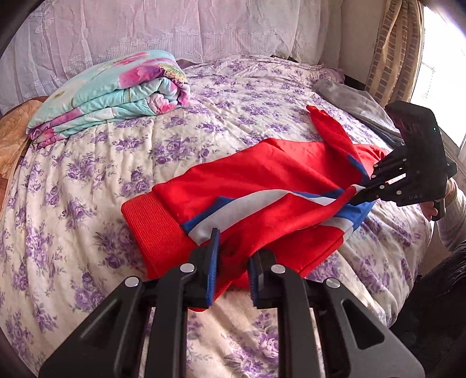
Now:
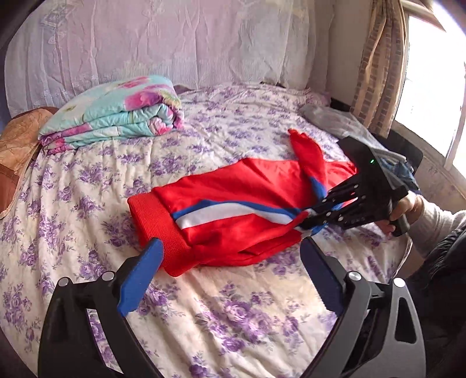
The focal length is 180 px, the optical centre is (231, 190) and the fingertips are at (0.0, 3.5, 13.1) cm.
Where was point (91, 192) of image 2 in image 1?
[80, 192]
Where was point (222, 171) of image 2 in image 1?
[241, 157]
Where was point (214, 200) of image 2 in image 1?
[235, 196]
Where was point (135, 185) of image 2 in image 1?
[134, 179]
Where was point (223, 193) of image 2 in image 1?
[245, 185]
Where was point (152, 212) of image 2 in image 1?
[153, 223]
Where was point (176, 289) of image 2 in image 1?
[198, 325]
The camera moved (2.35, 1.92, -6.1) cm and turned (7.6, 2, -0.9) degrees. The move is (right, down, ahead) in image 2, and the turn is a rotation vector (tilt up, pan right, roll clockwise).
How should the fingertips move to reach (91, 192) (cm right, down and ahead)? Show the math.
In image 1: (80, 192)
Lens distortion: large, but it has little effect on this depth
Without the rotation = (80, 192) rotated by (-7.6, -2, 0.9) degrees = (67, 214)
Disparity in x = 67 - 91 = -24 px
Pixels from centre = 67 - 231 = -164 px
Depth = (focal length × move right - pixels from centre × move ahead) / disparity = (180 × 2.35 - (-164) × (-6.1)) / (-24) = (423 - 1000.4) / (-24) = -577.4 / (-24) = 24.1 cm
Right of the camera ≈ -24.4 cm
Down from the camera ≈ 0.3 cm
From the fingertips = (right, down, depth) - fingertips = (-24.4, 0.3, 24.1) - (0.0, 3.5, 13.1) = (-24.4, -3.2, 11.0) cm
Between the fingers? no
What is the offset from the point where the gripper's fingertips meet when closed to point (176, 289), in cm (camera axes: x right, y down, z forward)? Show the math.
In image 1: (198, 325)
Lens distortion: too large to triangulate
Estimated depth ≈ 15.4 cm
Right of the camera ≈ -5.5 cm
Down from the camera ≈ 9.8 cm
From the fingertips = (right, down, depth) - fingertips = (-5.5, 9.8, 15.4) - (0.0, 3.5, 13.1) = (-5.5, 6.3, 2.3) cm
Between the fingers? no
